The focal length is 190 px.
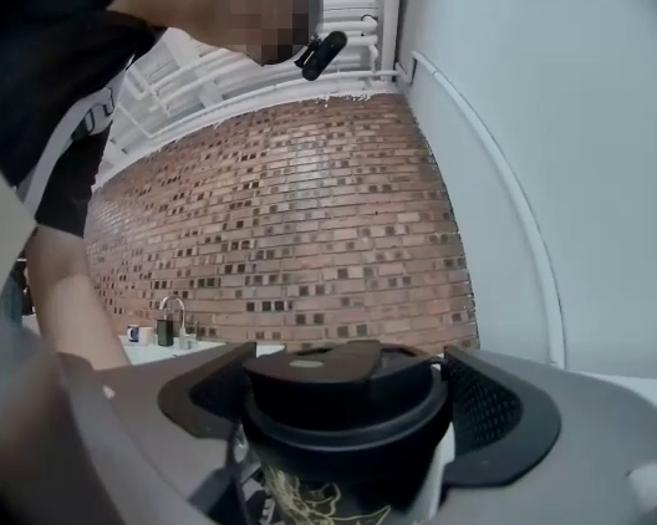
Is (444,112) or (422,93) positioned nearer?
(444,112)

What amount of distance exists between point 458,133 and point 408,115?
1.882 ft

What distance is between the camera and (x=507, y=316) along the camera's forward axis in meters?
0.474

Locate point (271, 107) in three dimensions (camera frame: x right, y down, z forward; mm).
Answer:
(-461, -1182, 1185)

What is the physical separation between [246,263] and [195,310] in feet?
1.226

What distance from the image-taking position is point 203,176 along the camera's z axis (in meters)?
1.085

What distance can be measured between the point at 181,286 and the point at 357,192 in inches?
41.78

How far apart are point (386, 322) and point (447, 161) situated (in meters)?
0.825

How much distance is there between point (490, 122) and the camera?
0.403 meters

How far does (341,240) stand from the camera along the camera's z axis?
2.722ft

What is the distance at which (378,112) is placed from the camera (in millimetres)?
1022

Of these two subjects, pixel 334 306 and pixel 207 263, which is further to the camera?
pixel 207 263

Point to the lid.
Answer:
[335,382]

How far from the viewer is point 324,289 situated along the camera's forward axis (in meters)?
0.788

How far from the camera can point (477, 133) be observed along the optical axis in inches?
18.66

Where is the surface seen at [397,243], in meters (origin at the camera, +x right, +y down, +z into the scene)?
(0.302, -0.085, 0.790)

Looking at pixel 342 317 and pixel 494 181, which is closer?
pixel 494 181

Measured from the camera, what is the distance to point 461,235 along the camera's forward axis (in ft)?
2.442
